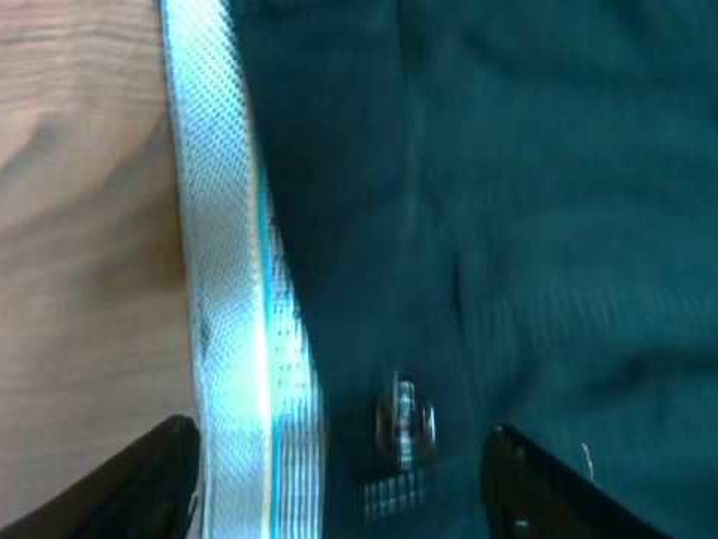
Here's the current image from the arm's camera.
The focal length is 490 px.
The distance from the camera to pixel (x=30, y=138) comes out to 12.4 cm.
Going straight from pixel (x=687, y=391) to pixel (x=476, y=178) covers 9.6 cm.
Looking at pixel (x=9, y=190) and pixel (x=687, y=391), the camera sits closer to pixel (x=9, y=190).
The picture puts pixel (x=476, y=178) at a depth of 13.9 cm.
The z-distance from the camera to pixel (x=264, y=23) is 12.3 cm.
